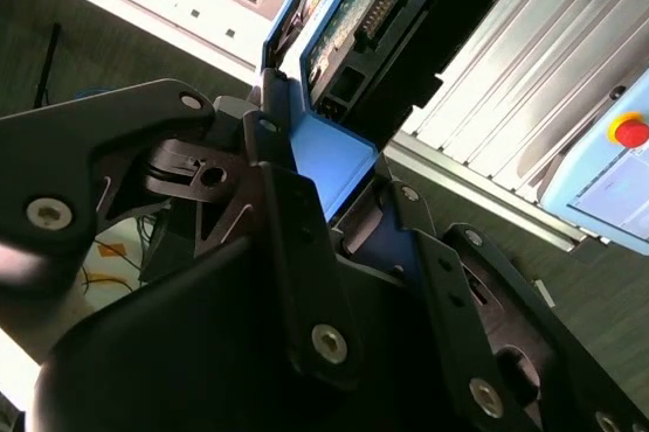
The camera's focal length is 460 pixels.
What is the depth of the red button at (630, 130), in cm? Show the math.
Actual span ≈ 2.9 cm
Endpoints: (623, 123), (643, 143)
Span in pixels = √((643 − 623)² + (143 − 123)²) = 28 px
Distance = focal length × actual span / span in pixels = 460 × 2.9 / 28 = 47.6 cm
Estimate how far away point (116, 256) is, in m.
1.536
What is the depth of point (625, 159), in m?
0.508
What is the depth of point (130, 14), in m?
0.460
